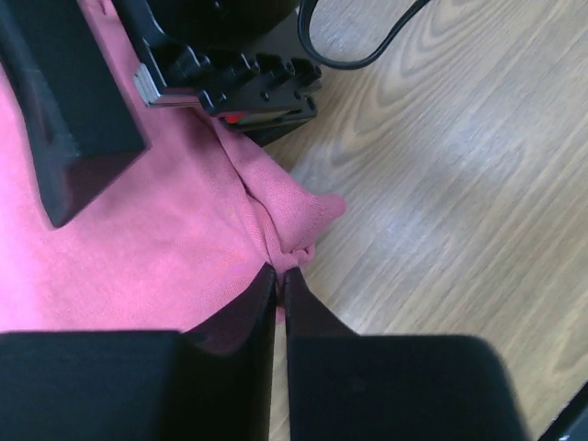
The left/right gap between the gripper fingers and the cloth near <178, 236> measures 47 millimeters left.
Only counting the approach direction, the cloth near <178, 236> is forward of the fingertip plane by 19 millimeters.
